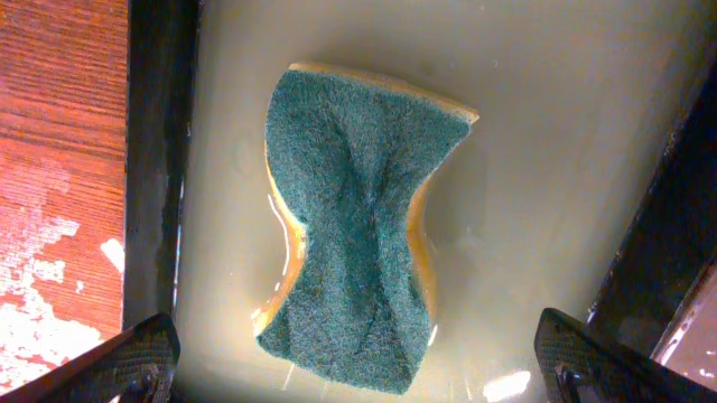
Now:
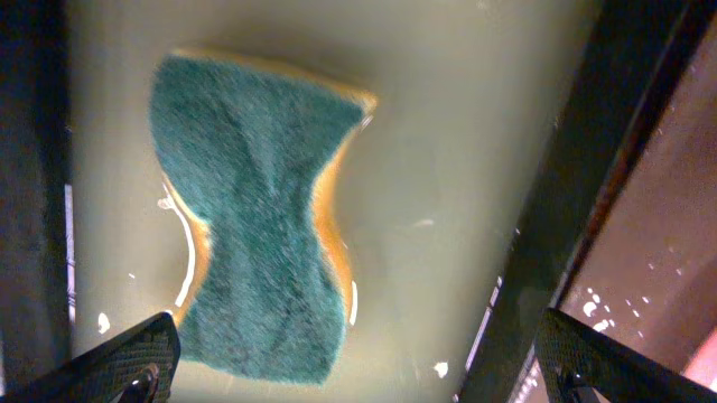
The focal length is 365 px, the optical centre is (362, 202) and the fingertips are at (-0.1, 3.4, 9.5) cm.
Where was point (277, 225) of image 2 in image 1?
[370, 233]
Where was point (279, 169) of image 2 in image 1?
[379, 179]
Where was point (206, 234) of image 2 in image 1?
[303, 237]
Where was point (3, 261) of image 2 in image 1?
[131, 249]
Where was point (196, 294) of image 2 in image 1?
[288, 293]
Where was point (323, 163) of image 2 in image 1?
[422, 175]
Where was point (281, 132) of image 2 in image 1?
[385, 143]
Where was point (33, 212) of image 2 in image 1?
[155, 207]
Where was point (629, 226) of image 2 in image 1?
out of view
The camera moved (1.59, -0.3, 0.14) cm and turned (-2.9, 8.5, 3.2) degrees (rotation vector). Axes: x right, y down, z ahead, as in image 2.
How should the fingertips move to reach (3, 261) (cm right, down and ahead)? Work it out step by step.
Match in image 1: (131, 249)
Lens distortion: small
Corrected for the turn = (131, 249) rotated by (2.9, -8.5, -3.2) degrees = (52, 250)
Shift in x = 52 - 3 = 49 px
Pixels from centre = 52 - 362 = -310 px
Depth = (focal length * move right - pixels from centre * move ahead) / shift = (365 * 1.59 - (-310) * 0.14) / 49 = (580.35 - (-43.4)) / 49 = 623.75 / 49 = 12.7 cm
Right of the camera = (x - centre x) * depth / focal length = (3 - 362) * 12.7 / 365 = -12.5 cm
Down from the camera = (y - centre y) * depth / focal length = (261 - 202) * 12.7 / 365 = 2.1 cm
From the fingertips = (right, down, depth) - fingertips = (-12.5, 2.1, 12.7) - (-0.1, 3.4, 9.5) = (-12.4, -1.3, 3.2) cm
If I closed now, would that point be between the fingertips? no
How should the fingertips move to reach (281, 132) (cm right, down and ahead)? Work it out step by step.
Match in image 1: (385, 143)
Lens distortion: small
Corrected for the turn = (385, 143) rotated by (2.9, -8.5, -3.2) degrees = (327, 124)
Shift in x = 327 - 281 = 46 px
Pixels from centre = 327 - 362 = -35 px
Depth = (focal length * move right - pixels from centre * move ahead) / shift = (365 * 1.59 - (-35) * 0.14) / 46 = (580.35 - (-4.9)) / 46 = 585.25 / 46 = 12.7 cm
Right of the camera = (x - centre x) * depth / focal length = (281 - 362) * 12.7 / 365 = -2.8 cm
Down from the camera = (y - centre y) * depth / focal length = (132 - 202) * 12.7 / 365 = -2.4 cm
From the fingertips = (right, down, depth) - fingertips = (-2.8, -2.4, 12.7) - (-0.1, 3.4, 9.5) = (-2.7, -5.8, 3.2) cm
If I closed now, would that point be between the fingertips? no
